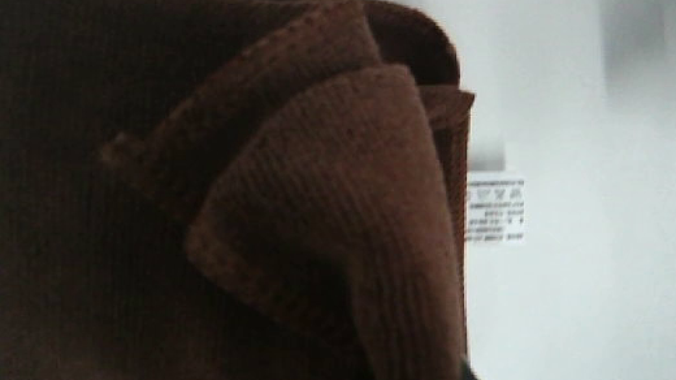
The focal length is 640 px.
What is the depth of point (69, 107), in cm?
14.8
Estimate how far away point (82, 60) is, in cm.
14.8
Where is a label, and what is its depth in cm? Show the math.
Location: (494, 191)
Edge pixels: (495, 172), (495, 244)
Apparent size = 244 - 172 = 72 px
Actual size ~ 2.6 cm
Depth = focal length * actual size / apparent size = 640 * 2.6 / 72 = 23.1 cm
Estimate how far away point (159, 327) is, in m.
0.17
